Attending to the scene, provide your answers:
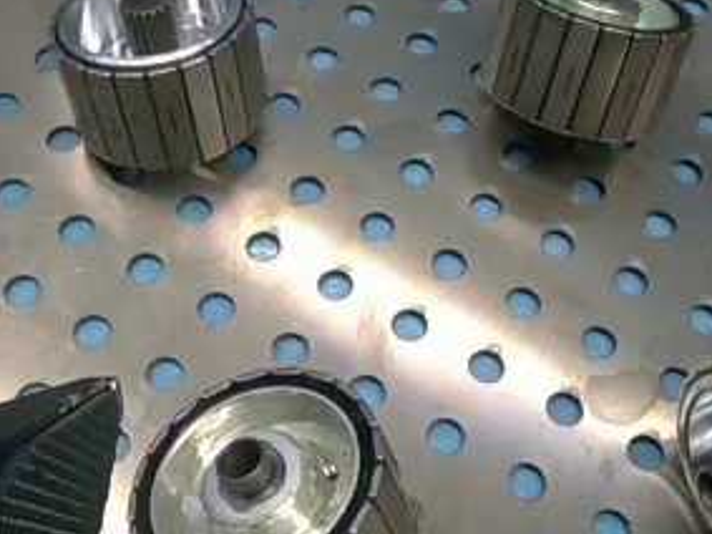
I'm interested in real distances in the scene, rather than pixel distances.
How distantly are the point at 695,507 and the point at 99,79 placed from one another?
13.2 cm

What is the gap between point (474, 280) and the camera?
19.7cm

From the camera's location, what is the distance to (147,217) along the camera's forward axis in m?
0.198

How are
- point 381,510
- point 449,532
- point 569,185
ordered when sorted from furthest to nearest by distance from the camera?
point 569,185 → point 449,532 → point 381,510

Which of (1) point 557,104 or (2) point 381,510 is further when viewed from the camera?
(1) point 557,104

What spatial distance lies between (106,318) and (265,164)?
0.047m

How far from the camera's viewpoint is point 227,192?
0.203 m

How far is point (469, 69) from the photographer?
227 millimetres

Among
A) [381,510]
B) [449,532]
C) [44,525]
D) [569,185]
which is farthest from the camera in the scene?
[569,185]

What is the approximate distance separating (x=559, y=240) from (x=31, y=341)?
106mm

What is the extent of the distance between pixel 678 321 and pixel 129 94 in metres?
0.114

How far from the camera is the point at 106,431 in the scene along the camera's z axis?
3.89 inches

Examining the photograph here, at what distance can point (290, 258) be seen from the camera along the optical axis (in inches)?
7.74

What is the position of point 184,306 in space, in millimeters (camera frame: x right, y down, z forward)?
(-33, 7, 189)

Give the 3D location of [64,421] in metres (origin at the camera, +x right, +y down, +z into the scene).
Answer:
(-0.025, 0.013, 0.086)

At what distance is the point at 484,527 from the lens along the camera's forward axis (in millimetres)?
171

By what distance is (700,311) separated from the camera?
200 millimetres

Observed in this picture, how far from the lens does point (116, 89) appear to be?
0.184 metres

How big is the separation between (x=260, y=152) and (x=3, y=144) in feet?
0.171

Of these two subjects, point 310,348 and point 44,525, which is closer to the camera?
point 44,525

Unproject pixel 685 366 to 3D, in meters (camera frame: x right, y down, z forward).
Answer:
(0.063, 0.019, 0.192)

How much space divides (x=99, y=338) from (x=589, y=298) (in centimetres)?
9.5
